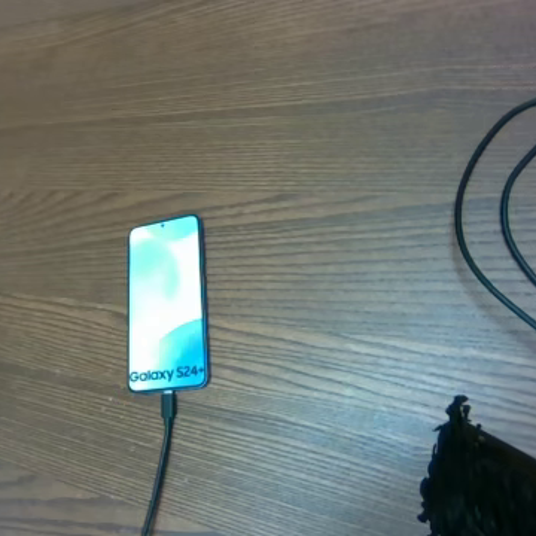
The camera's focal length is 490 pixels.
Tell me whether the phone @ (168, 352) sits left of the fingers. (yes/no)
yes

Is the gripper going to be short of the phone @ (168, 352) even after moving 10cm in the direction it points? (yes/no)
yes

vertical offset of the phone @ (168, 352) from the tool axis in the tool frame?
down: 17.1cm

